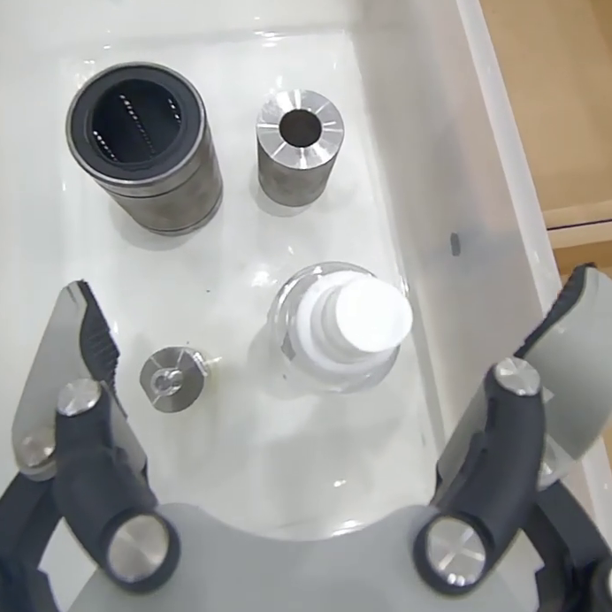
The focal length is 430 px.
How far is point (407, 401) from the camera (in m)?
0.213
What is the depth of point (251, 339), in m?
0.214
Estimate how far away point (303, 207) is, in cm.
22.9
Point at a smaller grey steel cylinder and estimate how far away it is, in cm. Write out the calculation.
Pixel: (297, 125)
Opposite edges: (257, 148), (340, 148)
Size in the image = 340 − 257 = 83 px
Actual size ≈ 3.5 cm
Distance from the camera = focal length × actual size / size in the image = 430 × 3.5 / 83 = 18.1 cm
